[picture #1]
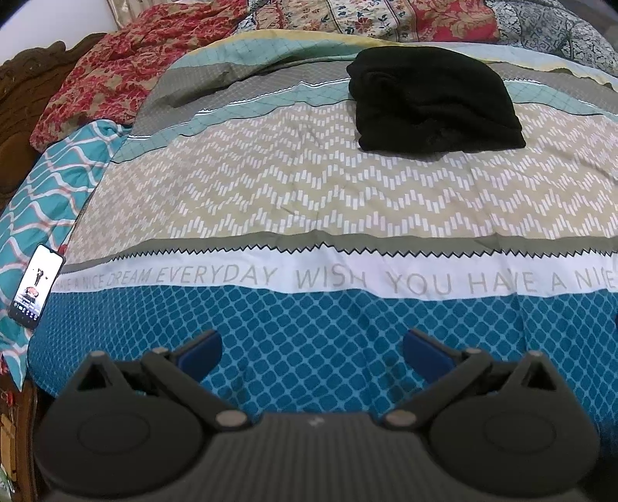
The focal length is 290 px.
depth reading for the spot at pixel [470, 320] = 18.7 centimetres
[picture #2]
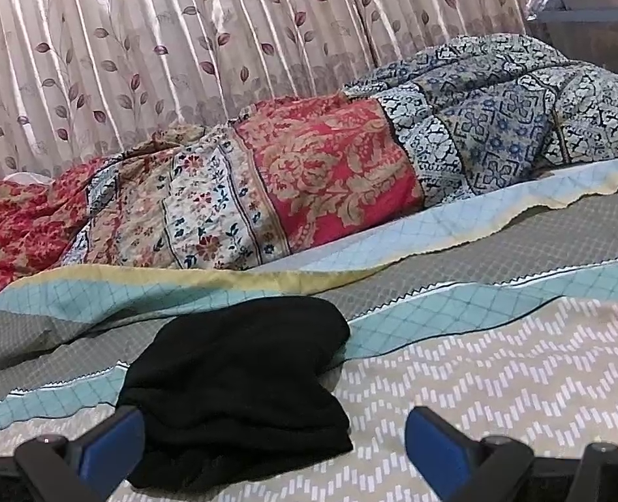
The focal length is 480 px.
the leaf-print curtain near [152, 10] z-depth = 121.0 centimetres
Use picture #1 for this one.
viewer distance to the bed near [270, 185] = 30.7 centimetres
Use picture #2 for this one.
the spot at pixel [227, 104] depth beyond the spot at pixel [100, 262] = 54.9 centimetres
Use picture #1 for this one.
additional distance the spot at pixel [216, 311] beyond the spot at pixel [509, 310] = 5.6 centimetres
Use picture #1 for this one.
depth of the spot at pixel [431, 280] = 21.4 centimetres
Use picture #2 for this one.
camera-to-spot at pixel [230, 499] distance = 36.6 centimetres
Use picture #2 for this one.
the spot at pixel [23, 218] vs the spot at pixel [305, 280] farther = the spot at pixel [23, 218]
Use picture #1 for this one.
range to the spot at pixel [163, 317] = 24.0 centimetres
